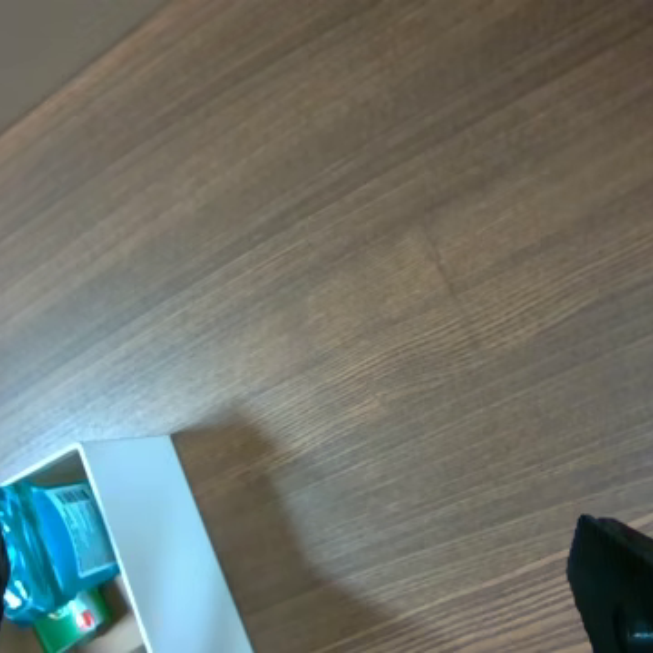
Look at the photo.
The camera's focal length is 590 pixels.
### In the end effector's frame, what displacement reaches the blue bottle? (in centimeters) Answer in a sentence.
To land the fingertips on the blue bottle, translate the gripper 14.2 centimeters left, 19.1 centimeters down and 18.2 centimeters forward.

